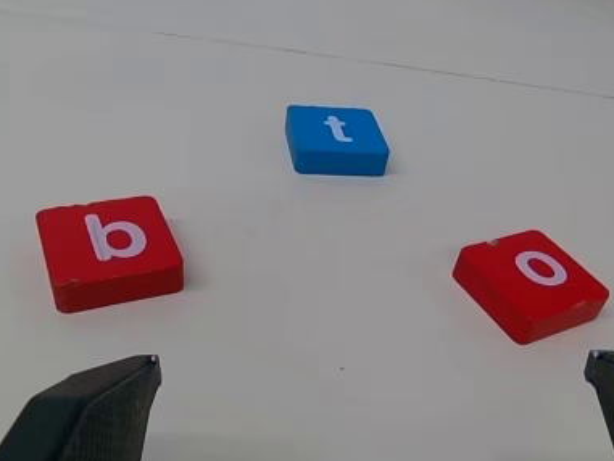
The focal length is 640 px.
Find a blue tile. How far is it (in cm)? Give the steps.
Location: (339, 142)
Opposite edges: (288, 138), (388, 144)
Apparent size = sqrt((388 - 288)**2 + (144 - 138)**2) = 100 px
True size ~ 3.5 cm
Depth = focal length * true size / apparent size = 640 * 3.5 / 100 = 22.4 cm
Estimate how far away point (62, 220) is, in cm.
16.4
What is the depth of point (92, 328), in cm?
15.6
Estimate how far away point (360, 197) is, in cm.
21.4
